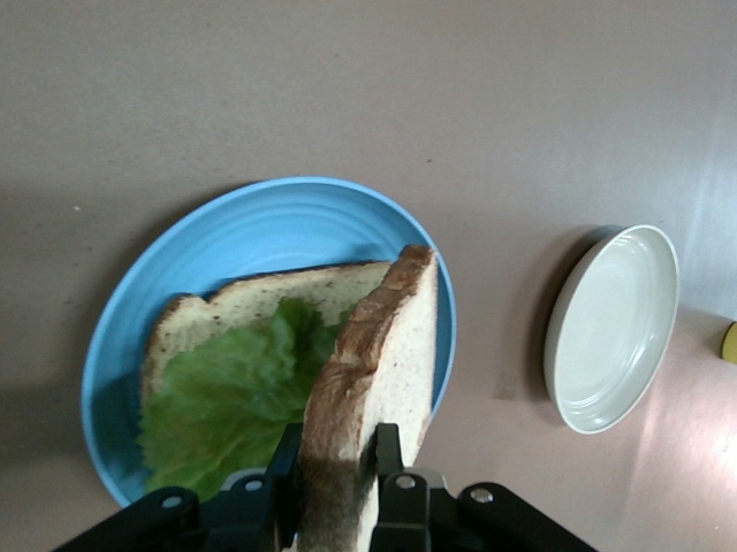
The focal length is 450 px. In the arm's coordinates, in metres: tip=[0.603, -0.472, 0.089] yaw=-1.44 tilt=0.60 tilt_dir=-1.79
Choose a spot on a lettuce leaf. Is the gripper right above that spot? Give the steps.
Lettuce leaf: at (232, 397)
Going straight down, the gripper lands at: (288, 389)
Error right in the image ~ -0.025 m
Error up in the image ~ 0.001 m
Image right, in the arm's axes = (cos(yaw), sin(yaw)) = (cos(-1.44), sin(-1.44)) = (0.130, -0.991)
Image up, in the arm's axes = (-sin(yaw), cos(yaw)) = (0.991, 0.130)
Move = error right * image right + error up * image up = -0.025 * (0.130, -0.991) + 0.001 * (0.991, 0.130) = (-0.002, 0.025) m
Target = tip + move = (0.603, -0.472) + (-0.002, 0.025) = (0.601, -0.447) m
Distance to move = sqrt((-0.002)**2 + 0.025**2) = 0.025 m
Lined up (within 0.02 m)? 0.025 >= 0.02, so no
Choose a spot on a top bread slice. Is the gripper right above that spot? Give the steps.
Top bread slice: at (380, 381)
Going straight down, the gripper lands at: (288, 389)
Error right in the image ~ 0.006 m
Error up in the image ~ 0.032 m
Image right, in the arm's axes = (cos(yaw), sin(yaw)) = (cos(-1.44), sin(-1.44)) = (0.130, -0.991)
Image up, in the arm's axes = (-sin(yaw), cos(yaw)) = (0.991, 0.130)
Move = error right * image right + error up * image up = 0.006 * (0.130, -0.991) + 0.032 * (0.991, 0.130) = (0.032, -0.002) m
Target = tip + move = (0.603, -0.472) + (0.032, -0.002) = (0.635, -0.474) m
Distance to move = sqrt(0.032**2 + (-0.002)**2) = 0.032 m
Lined up (within 0.02 m)? 0.032 >= 0.02, so no
